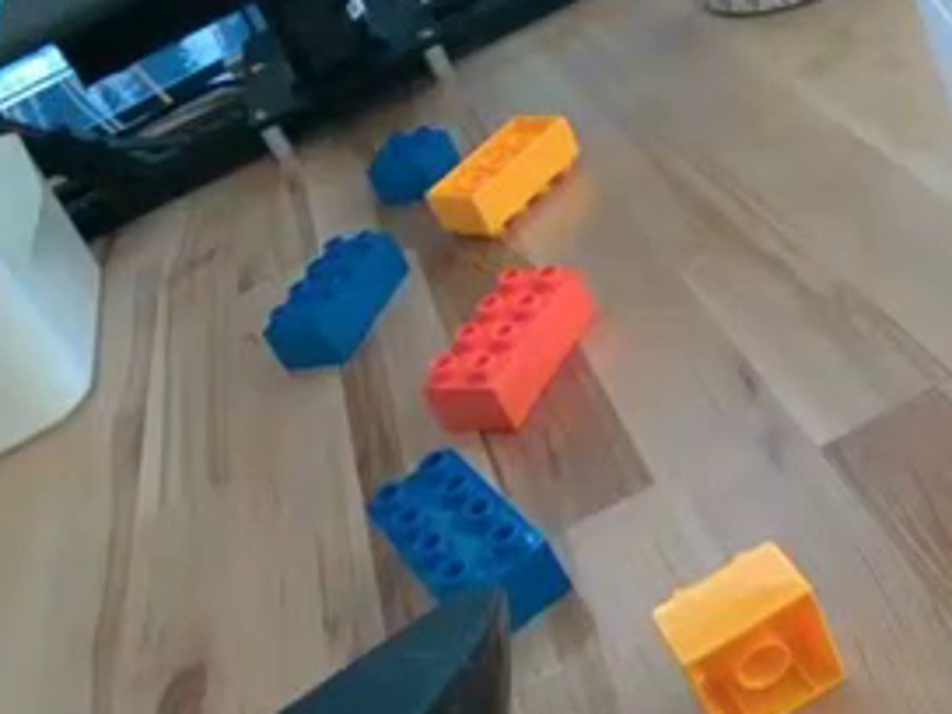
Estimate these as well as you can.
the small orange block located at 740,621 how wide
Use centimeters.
The real width of the small orange block located at 740,621 is roughly 3.1 centimeters.
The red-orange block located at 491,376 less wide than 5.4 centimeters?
Yes.
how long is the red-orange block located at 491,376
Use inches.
Tip to tip, the red-orange block located at 491,376 measures about 2.7 inches.
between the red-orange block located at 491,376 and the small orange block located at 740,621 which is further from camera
Of the red-orange block located at 491,376 and the small orange block located at 740,621, the one sitting further away is the red-orange block.
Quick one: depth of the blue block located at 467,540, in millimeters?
The distance from the camera to the blue block located at 467,540 is 312 millimeters.
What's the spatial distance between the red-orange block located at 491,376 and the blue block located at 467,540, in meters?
From the red-orange block located at 491,376 to the blue block located at 467,540 it is 0.076 meters.
